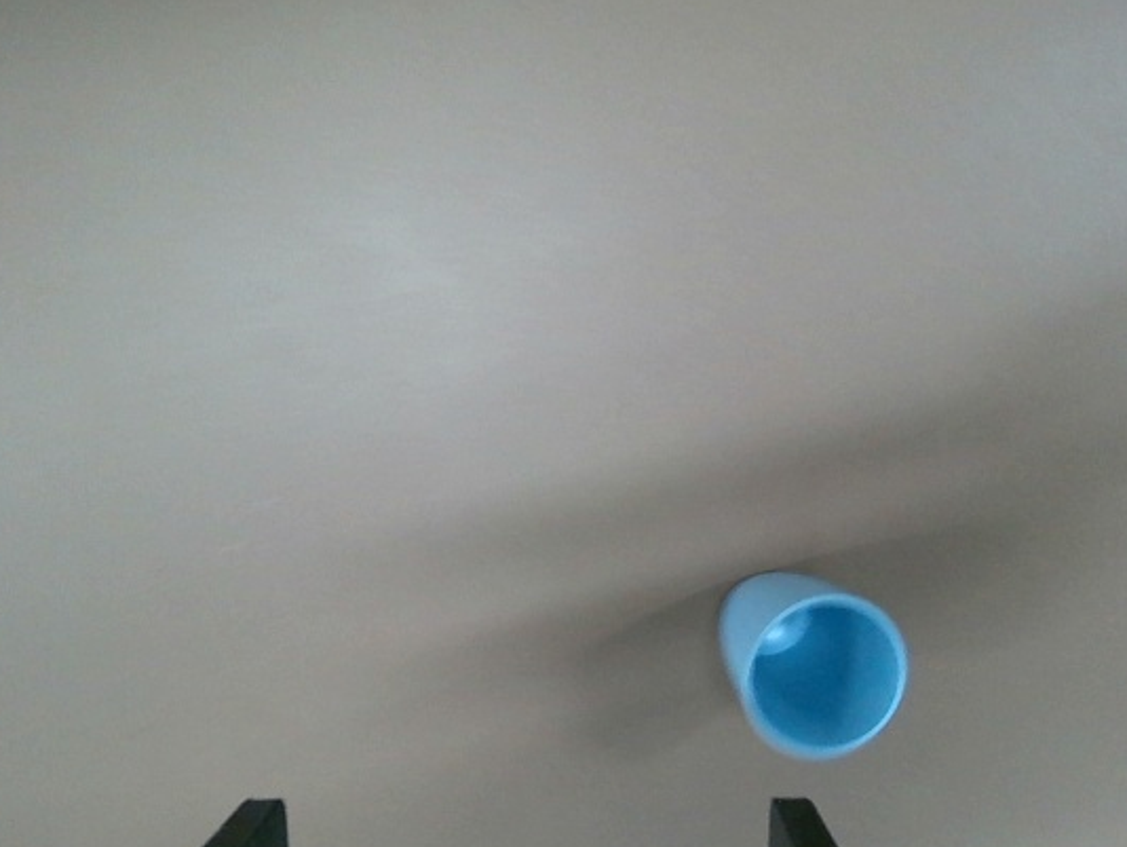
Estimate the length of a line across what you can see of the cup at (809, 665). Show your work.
Actual size ≈ 8.7 cm
Edges: (727, 665), (906, 665)
Size in the image = 906 − 727 = 179 px
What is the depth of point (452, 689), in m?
0.475
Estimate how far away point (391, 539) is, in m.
0.459
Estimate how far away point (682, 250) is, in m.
0.441
